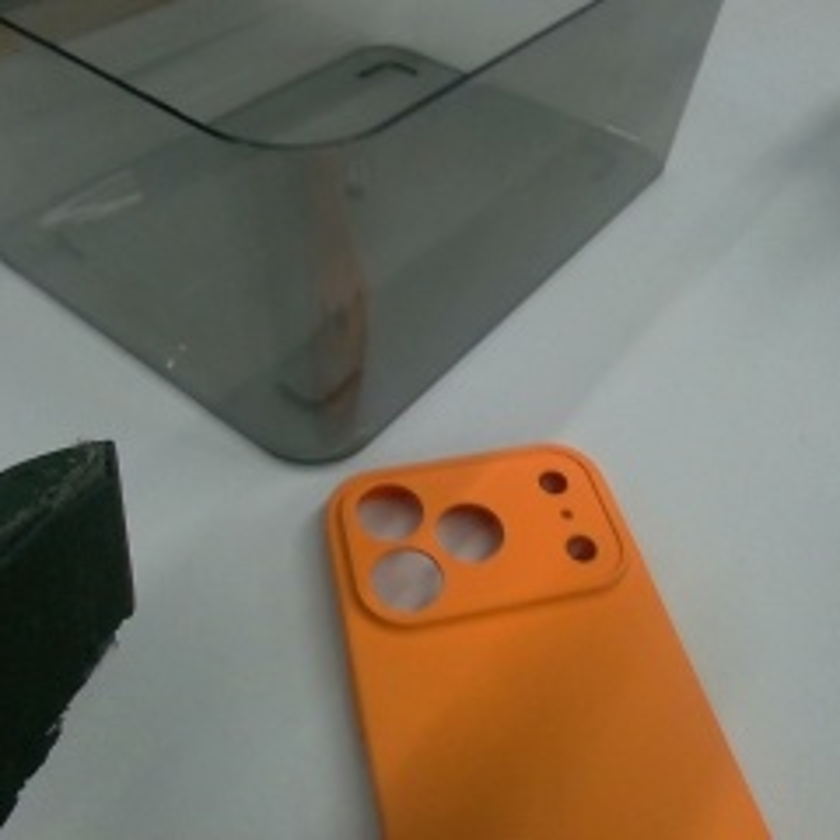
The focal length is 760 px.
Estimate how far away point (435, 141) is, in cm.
15.8
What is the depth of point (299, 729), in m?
0.17
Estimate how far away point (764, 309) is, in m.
0.27
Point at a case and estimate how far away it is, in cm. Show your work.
Location: (526, 673)
Endpoints: (356, 692), (677, 635)
Span in the image = sqrt((677 - 356)^2 + (692 - 635)^2) = 326 px
Real span: about 7.3 cm
Depth = focal length * real span / span in the image = 760 * 7.3 / 326 = 17.0 cm
